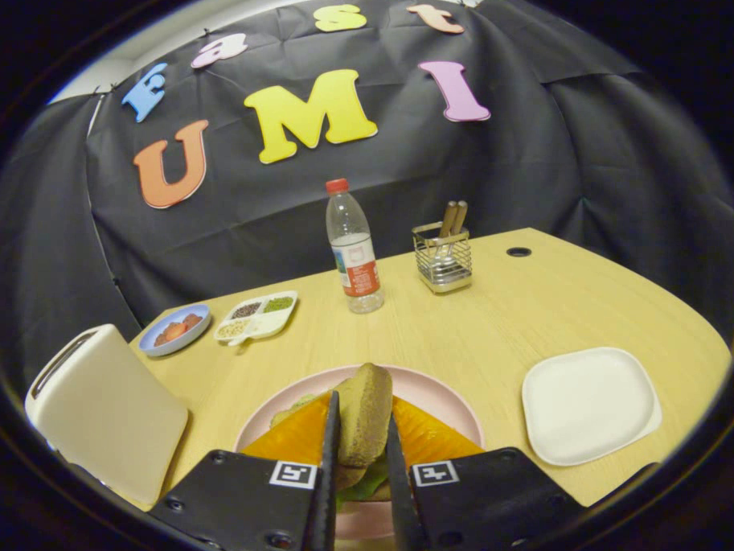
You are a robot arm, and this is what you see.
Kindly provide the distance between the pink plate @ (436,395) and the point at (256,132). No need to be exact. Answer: Estimated: 85 cm.
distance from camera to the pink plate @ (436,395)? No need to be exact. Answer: 20 cm from the camera.
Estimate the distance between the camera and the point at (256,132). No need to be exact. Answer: I'd say 62 cm.
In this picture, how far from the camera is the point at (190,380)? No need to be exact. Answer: Around 33 cm.
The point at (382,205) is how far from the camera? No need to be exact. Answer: The point at (382,205) sits about 73 cm away.
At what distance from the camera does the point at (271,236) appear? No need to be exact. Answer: 73 cm, roughly.
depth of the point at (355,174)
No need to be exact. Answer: Approximately 70 cm.
